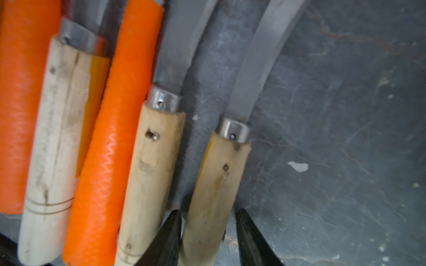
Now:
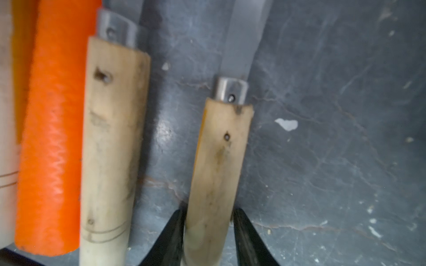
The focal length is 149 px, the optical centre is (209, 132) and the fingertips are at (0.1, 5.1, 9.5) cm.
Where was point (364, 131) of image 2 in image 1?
[371, 175]
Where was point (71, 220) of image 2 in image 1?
[109, 242]
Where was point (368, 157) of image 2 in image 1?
[376, 198]
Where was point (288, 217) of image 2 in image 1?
[301, 249]
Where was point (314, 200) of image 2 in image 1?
[325, 235]
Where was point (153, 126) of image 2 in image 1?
[181, 163]
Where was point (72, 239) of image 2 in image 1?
[108, 258]
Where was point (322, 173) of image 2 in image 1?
[333, 210]
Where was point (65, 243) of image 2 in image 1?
[101, 260]
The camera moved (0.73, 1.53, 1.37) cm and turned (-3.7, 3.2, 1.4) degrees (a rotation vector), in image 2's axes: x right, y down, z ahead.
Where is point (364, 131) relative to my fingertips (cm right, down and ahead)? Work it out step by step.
Match in image 1: (371, 175)
Lens distortion: small, but non-square pixels can throw off triangulation
Depth by eye ≈ 7.6 cm
Right of the camera = (x − centre x) × depth / focal length = (364 − 209) × 7.6 / 149 = 7.9 cm
Down from the camera = (y − centre y) × depth / focal length = (131 − 132) × 7.6 / 149 = -0.1 cm
Offset = (right, down, depth) − fingertips = (7.9, -0.1, 7.6) − (0.1, 5.1, 9.5) = (7.8, -5.2, -1.9) cm
Would the fingertips close on that exact spot? no
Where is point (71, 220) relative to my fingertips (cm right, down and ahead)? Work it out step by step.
Match in image 1: (109, 242)
Lens distortion: small
With the camera's turn undone = (109, 242) rotated by (3.7, -3.2, -1.4) degrees = (104, 234)
Shift in x = 104 − 71 = 33 px
Pixels from centre = 104 − 209 = -105 px
Depth = (focal length × move right − pixels from centre × move ahead) / shift = (149 × 0.73 − (-105) × 1.37) / 33 = (108.77 − (-143.85)) / 33 = 252.62 / 33 = 7.7 cm
Right of the camera ≈ -7.1 cm
Down from the camera ≈ 4.2 cm
Offset = (right, down, depth) − fingertips = (-7.1, 4.2, 7.7) − (0.1, 5.1, 9.5) = (-7.2, -0.9, -1.8) cm
Would the fingertips close on that exact spot? no
